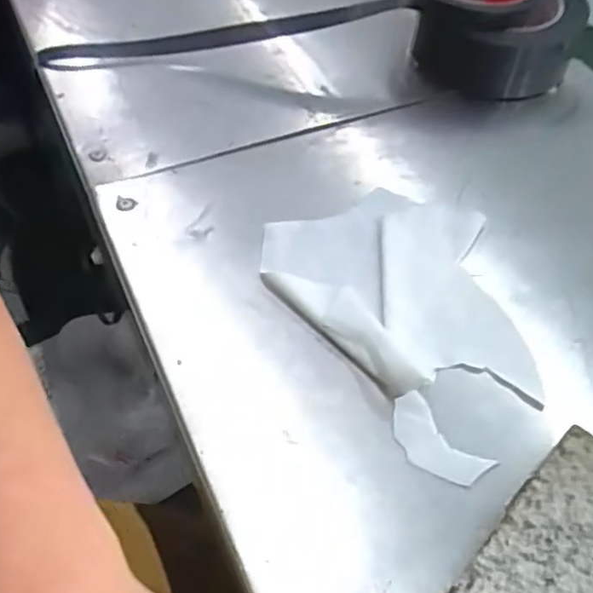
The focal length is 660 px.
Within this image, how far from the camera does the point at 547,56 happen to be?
0.491 metres

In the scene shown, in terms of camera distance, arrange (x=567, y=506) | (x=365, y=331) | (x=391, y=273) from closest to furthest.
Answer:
(x=567, y=506), (x=365, y=331), (x=391, y=273)

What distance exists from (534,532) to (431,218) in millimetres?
207

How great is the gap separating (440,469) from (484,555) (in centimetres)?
5.3

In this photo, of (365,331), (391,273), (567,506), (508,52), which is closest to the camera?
(567,506)

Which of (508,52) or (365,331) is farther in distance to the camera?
(508,52)

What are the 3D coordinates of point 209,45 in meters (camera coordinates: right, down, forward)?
(-0.067, -0.190, 0.517)

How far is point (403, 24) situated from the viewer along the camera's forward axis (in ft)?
1.679

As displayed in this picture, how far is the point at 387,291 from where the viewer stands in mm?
382

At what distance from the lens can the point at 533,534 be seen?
27.9 centimetres

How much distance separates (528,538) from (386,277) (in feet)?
0.552

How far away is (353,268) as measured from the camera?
1.294 ft

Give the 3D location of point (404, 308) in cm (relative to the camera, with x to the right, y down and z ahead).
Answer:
(6.2, 0.7, 37.6)

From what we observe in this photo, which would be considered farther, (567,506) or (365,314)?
(365,314)

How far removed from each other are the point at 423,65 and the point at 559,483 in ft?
1.182

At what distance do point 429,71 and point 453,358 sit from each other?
27.7cm

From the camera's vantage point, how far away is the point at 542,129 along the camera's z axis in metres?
0.488

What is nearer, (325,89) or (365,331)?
(365,331)

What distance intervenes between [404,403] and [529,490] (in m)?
0.073

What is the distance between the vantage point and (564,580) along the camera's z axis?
0.877ft

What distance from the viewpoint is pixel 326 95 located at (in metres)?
0.512

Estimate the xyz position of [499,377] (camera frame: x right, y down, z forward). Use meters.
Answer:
(0.110, 0.044, 0.353)

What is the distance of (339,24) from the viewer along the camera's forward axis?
51.2cm
